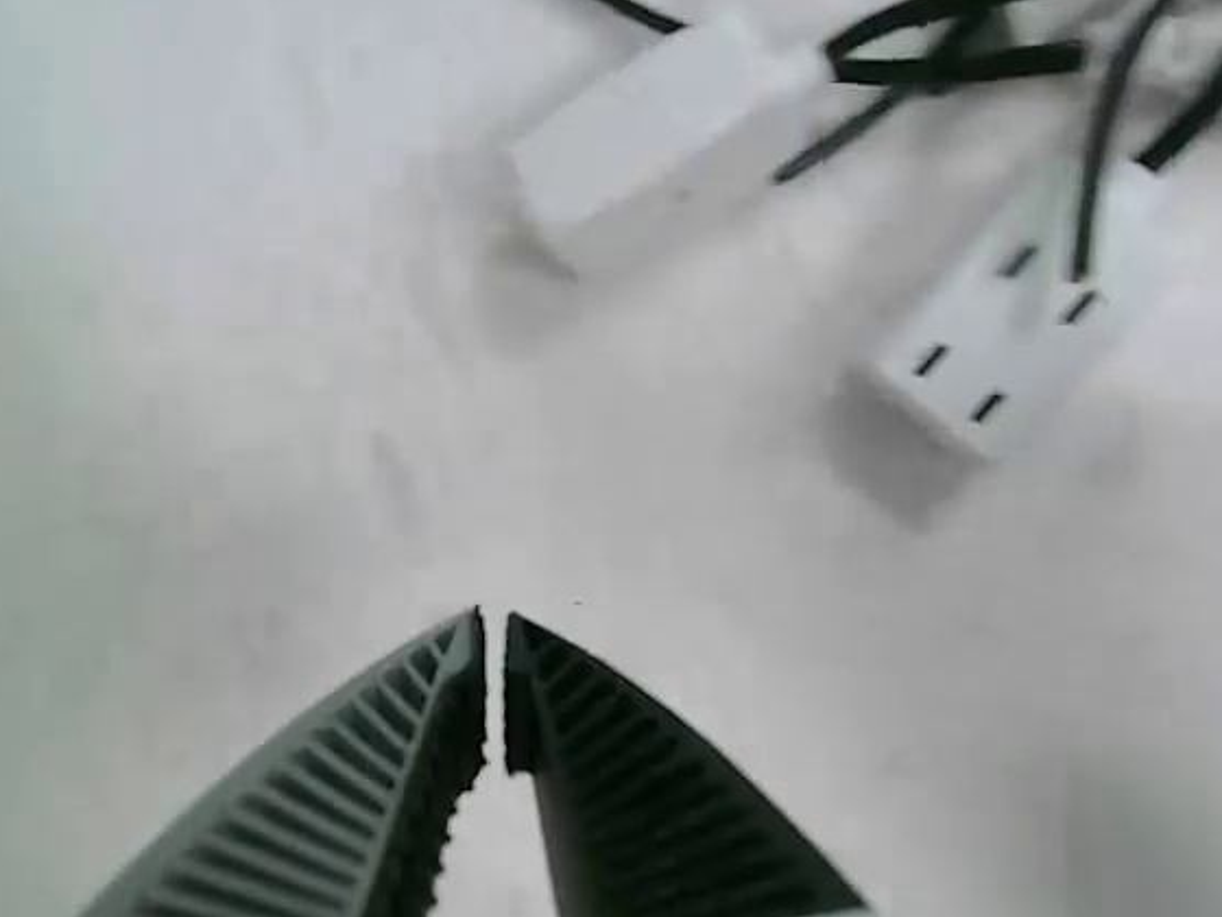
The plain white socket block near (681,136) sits 6.3in from the camera.
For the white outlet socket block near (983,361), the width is 1.1in.
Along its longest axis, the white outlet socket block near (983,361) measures 2.2in.
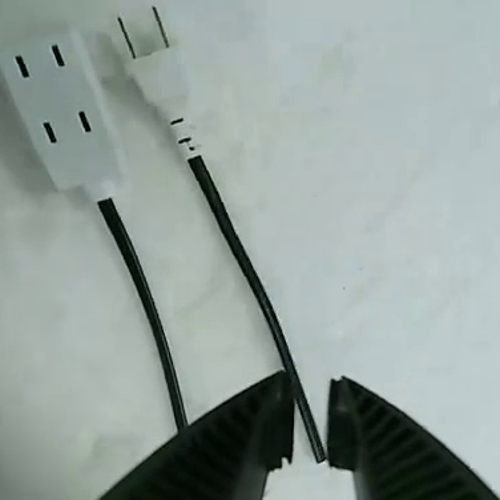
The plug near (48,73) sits 7.6in from the camera.
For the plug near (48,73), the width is 1.0in.
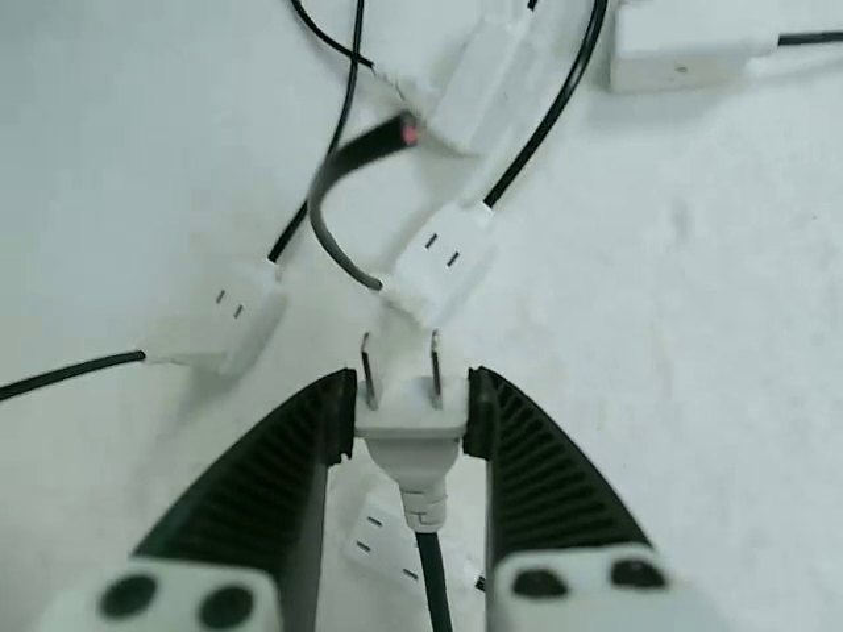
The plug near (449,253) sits 10.1in from the camera.
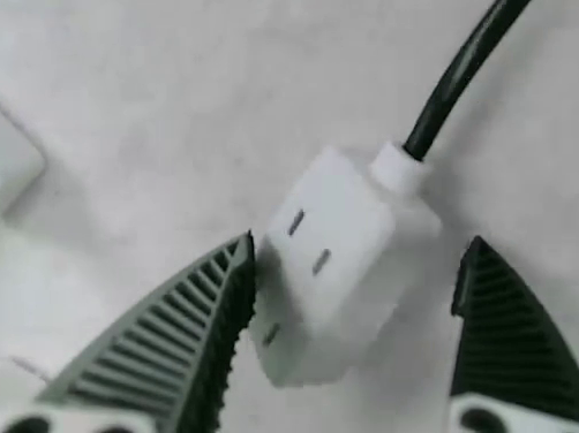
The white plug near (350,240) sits 4.3in from the camera.
